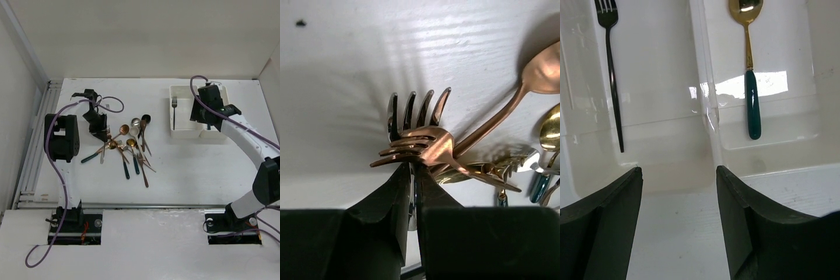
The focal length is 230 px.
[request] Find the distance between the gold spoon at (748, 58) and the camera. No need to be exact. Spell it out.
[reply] two hundred seventy-two millimetres
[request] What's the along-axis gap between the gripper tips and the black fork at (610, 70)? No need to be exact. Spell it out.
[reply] one hundred seventy-four millimetres
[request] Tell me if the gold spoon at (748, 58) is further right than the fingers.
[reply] yes
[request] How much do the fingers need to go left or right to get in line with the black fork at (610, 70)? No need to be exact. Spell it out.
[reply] left ninety-one millimetres
